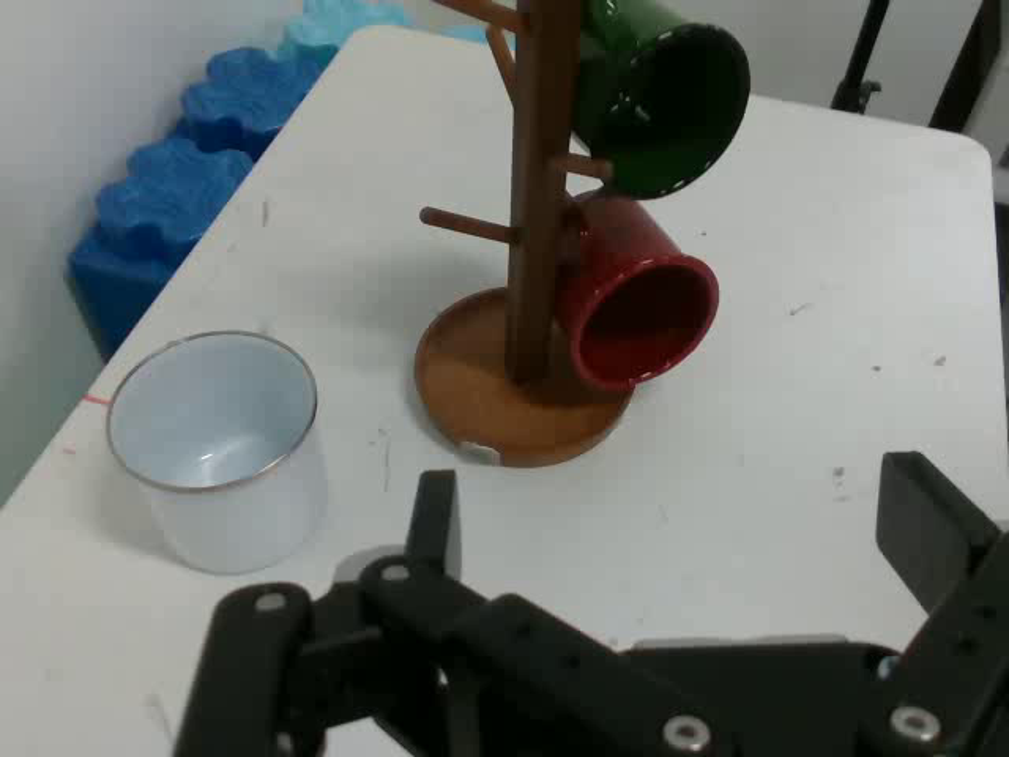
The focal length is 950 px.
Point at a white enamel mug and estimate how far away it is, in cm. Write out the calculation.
Location: (212, 418)
Opposite edges: (170, 343), (295, 548)
Span in pixels = sqrt((295 - 170)^2 + (548 - 343)^2) = 240 px
Actual span: about 13.5 cm
Distance from the camera = focal length * actual span / span in pixels = 950 * 13.5 / 240 = 53.4 cm
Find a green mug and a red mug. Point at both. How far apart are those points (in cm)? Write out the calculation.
Green mug: at (664, 79), depth: about 50.5 cm
Red mug: at (636, 306), depth: about 62.7 cm
Offset in the image plane: about 11.0 cm
Depth offset = 62.7 - 50.5 = 12.2 cm
Straight-line distance = sqrt(offset in the image plane^2 + depth offset^2) = sqrt(11.0^2 + 12.2^2) = 16.4 cm
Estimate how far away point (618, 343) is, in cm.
61.3
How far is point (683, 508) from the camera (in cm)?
58.9
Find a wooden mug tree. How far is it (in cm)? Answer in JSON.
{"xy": [498, 385], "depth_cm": 62.6}
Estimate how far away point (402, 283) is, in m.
0.705
